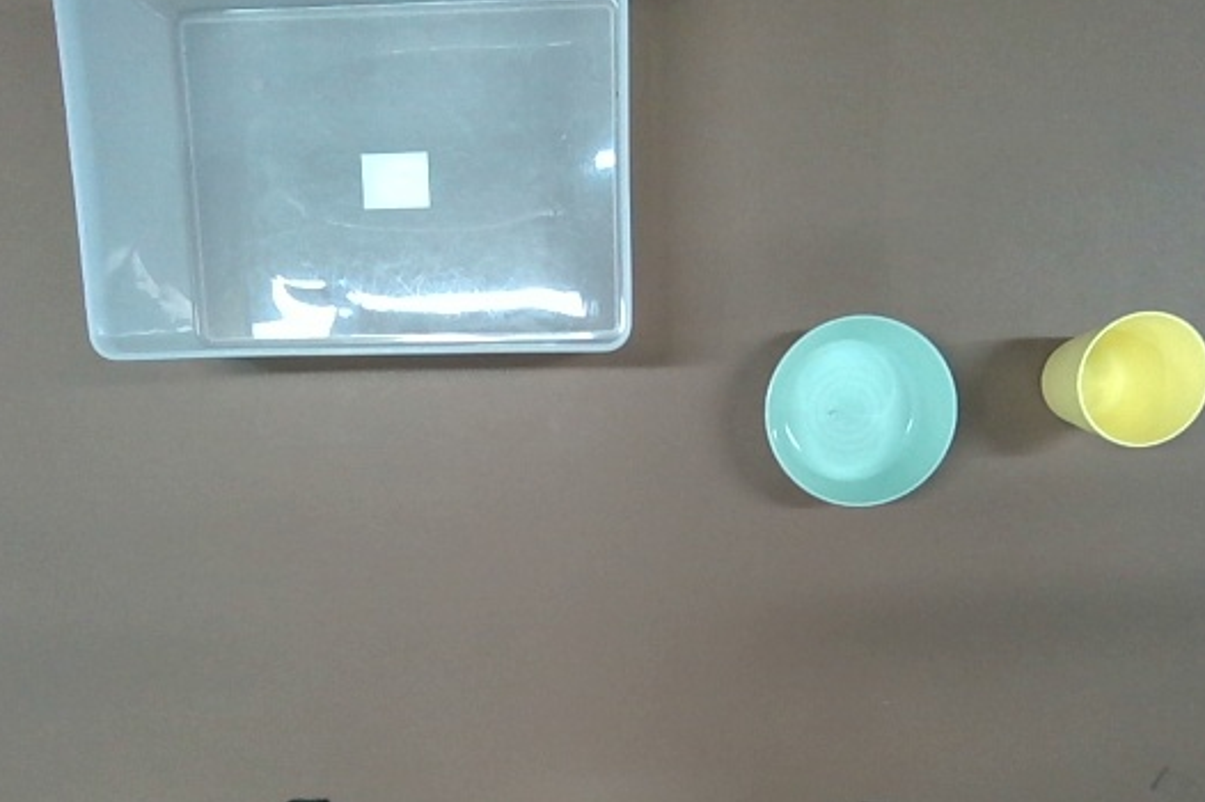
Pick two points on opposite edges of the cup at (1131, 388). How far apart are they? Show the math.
Actual size: about 7.8 cm
Endpoints: (1106, 329), (1155, 442)
Size in pixels = sqrt((1155 - 1106)^2 + (442 - 329)^2) = 123 px
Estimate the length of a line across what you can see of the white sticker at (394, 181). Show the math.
Actual size: about 4.5 cm
Endpoints: (363, 181), (429, 181)
Size in pixels = 429 - 363 = 66 px
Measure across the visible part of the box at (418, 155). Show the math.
Actual size: about 32.8 cm
Endpoints: (72, 161), (626, 153)
Size in pixels = sqrt((626 - 72)^2 + (161 - 153)^2) = 554 px
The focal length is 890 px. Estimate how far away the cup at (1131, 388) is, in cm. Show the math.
Distance from the camera = focal length * actual size / size in pixels = 890 * 7.8 / 123 = 56.4 cm
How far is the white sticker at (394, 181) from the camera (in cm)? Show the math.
Distance from the camera = focal length * actual size / size in pixels = 890 * 4.5 / 66 = 60.7 cm
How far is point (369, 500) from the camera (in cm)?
62.4
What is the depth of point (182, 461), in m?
0.63
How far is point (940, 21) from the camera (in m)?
0.56
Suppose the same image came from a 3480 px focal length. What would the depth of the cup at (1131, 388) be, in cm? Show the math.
Distance from the camera = focal length * actual size / size in pixels = 3480 * 7.8 / 123 = 220.7 cm
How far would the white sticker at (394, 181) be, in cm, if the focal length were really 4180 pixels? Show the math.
Distance from the camera = focal length * actual size / size in pixels = 4180 * 4.5 / 66 = 285.0 cm
